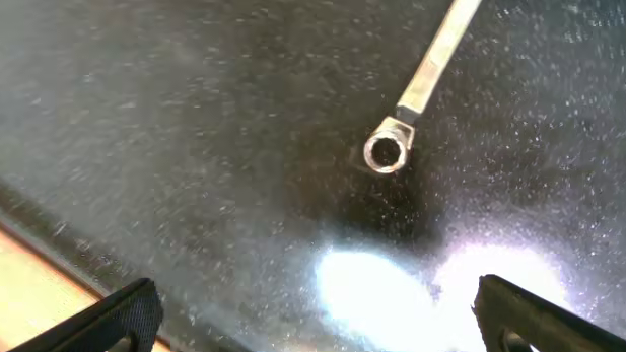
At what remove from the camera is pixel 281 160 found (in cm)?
19.6

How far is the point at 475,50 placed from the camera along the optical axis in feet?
0.57

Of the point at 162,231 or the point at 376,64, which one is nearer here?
the point at 376,64

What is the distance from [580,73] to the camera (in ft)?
0.53

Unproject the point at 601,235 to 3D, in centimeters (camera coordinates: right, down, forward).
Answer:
(14.0, 2.9, 15.9)

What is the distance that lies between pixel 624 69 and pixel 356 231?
152 mm

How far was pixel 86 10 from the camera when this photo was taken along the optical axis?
0.23m

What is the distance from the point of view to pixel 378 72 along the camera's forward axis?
0.18 m

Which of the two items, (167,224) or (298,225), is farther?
(167,224)

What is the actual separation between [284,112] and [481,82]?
108 mm

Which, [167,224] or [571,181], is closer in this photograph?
[571,181]

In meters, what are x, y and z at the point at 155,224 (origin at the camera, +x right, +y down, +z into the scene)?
(-0.104, 0.032, 0.216)

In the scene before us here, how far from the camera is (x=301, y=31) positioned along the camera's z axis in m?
0.19

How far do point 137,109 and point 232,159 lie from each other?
7.9 centimetres

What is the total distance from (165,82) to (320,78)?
0.340 feet

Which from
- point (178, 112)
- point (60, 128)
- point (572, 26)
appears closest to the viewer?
point (572, 26)

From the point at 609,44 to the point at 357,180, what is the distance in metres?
0.14

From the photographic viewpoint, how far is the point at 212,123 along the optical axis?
206 millimetres

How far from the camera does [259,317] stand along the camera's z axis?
199mm

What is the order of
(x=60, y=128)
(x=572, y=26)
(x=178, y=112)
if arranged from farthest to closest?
(x=60, y=128) → (x=178, y=112) → (x=572, y=26)

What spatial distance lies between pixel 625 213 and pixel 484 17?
0.388 ft

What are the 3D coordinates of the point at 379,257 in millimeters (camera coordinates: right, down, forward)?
(37, 45, 183)

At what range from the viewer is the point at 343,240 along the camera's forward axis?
0.19 meters
